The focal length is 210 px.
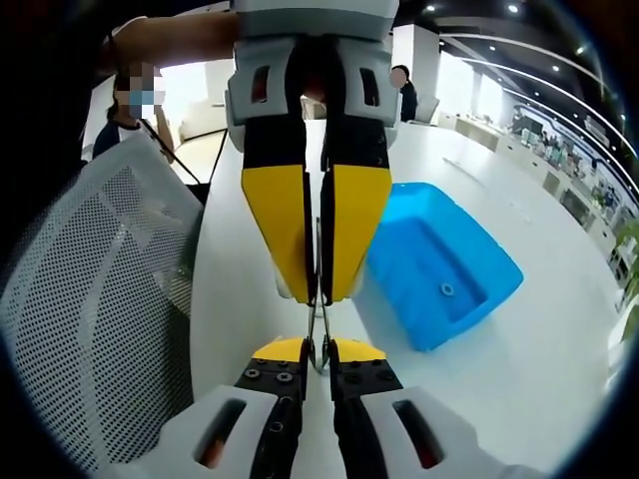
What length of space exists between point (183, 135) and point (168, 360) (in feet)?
15.862

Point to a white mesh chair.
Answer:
(91, 280)

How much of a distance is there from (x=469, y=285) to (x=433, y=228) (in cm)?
8.8

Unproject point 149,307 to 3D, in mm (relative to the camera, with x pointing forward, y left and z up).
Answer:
(140, 160, -60)

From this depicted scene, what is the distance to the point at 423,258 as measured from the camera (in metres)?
0.209

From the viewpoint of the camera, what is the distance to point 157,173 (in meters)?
0.203

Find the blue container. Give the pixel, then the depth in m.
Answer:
[454, 235], 0.208 m

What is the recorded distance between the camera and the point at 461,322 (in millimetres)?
103

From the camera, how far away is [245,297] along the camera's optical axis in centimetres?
17.6

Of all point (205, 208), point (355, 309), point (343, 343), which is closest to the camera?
point (343, 343)

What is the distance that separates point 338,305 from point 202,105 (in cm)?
463.8

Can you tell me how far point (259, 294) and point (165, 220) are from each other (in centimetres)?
15.7

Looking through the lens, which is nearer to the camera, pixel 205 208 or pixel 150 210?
pixel 150 210

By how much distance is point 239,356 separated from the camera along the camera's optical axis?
135 millimetres

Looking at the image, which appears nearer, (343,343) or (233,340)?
(343,343)

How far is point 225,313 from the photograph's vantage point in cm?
16.2

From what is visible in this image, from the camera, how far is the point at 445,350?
137mm

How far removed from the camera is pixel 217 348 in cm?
13.8

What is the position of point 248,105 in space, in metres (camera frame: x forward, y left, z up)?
(0.066, 0.029, 0.054)
